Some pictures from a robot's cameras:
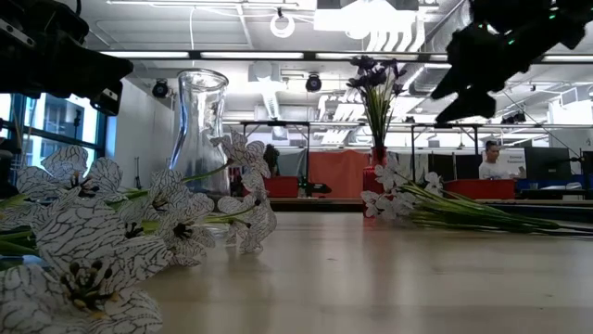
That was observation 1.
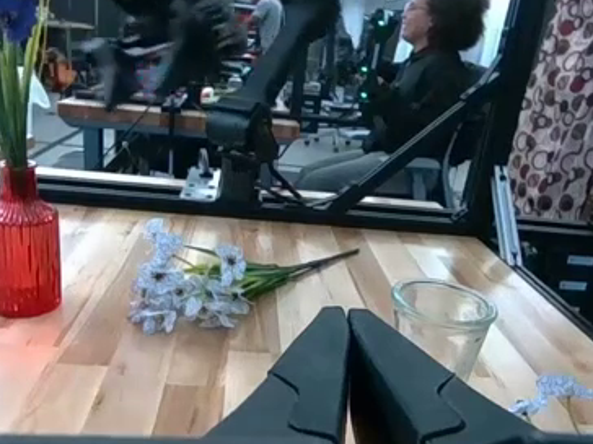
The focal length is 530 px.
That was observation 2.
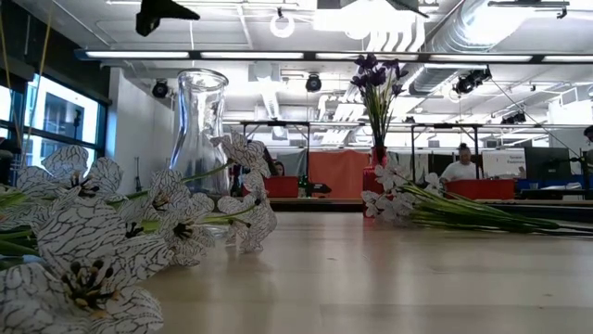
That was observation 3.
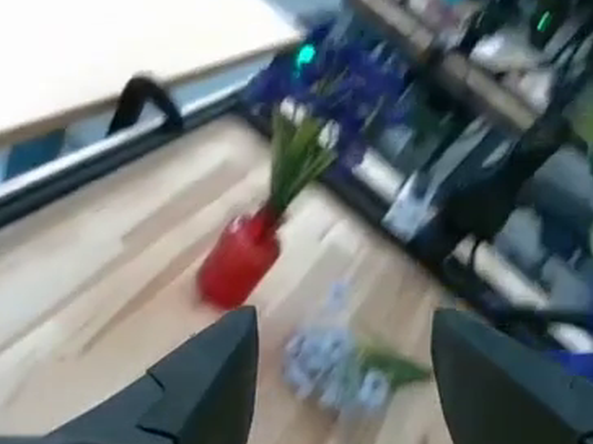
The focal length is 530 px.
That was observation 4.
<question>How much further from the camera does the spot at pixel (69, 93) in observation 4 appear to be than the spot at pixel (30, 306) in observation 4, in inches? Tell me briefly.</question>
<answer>Approximately 8.4 inches.</answer>
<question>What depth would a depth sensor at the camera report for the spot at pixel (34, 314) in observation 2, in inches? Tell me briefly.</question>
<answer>Maybe 17.9 inches.</answer>
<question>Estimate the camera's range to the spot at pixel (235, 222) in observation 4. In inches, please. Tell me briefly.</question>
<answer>The spot at pixel (235, 222) in observation 4 sits about 20.2 inches away.</answer>
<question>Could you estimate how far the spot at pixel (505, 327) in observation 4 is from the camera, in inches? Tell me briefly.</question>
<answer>I'd estimate 30.6 inches.</answer>
